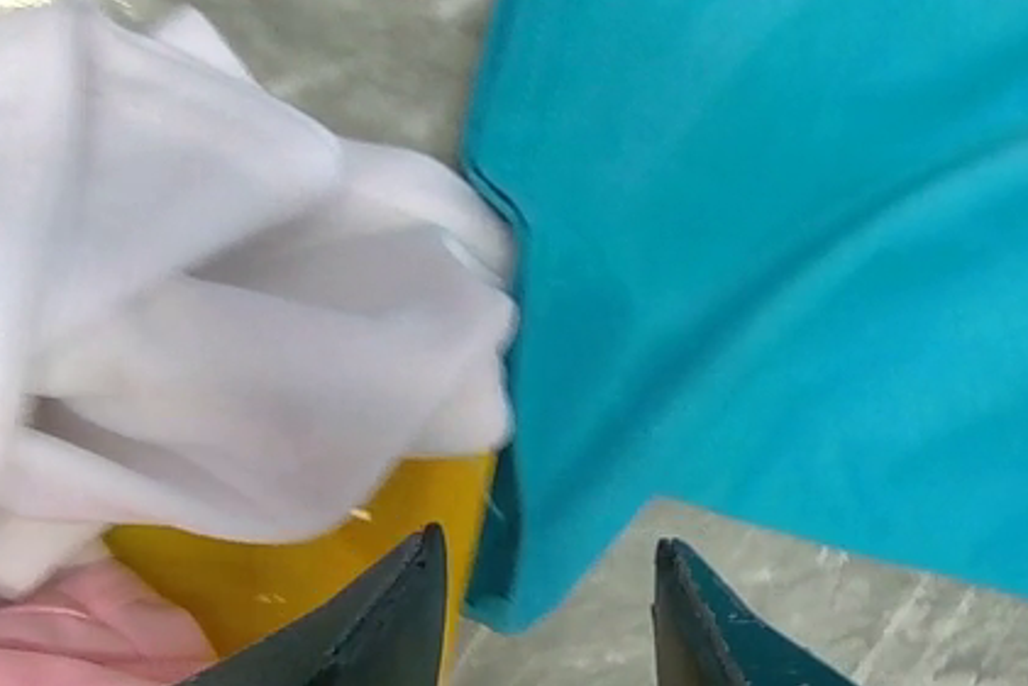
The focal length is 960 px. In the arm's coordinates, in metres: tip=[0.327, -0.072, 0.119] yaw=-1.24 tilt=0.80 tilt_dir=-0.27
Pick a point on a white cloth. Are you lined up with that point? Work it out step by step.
White cloth: pixel (130, 291)
Going straight down, the gripper lands at: (442, 481)
Error right in the picture ≈ -0.053 m
Error up in the picture ≈ 0.039 m
Picture right, in the arm's axes = (cos(yaw), sin(yaw)) = (cos(-1.24), sin(-1.24)) = (0.325, -0.946)
Picture up, in the arm's axes = (-sin(yaw), cos(yaw)) = (0.946, 0.325)
Move = error right · picture right + error up · picture up = -0.053 · (0.325, -0.946) + 0.039 · (0.946, 0.325) = (0.020, 0.063) m
Target = tip + move = (0.327, -0.072) + (0.020, 0.063) = (0.347, -0.009) m
Distance to move = √(0.020² + 0.063²) = 0.066 m
Lined up (within 0.02 m)? 0.066 ≥ 0.02, so no
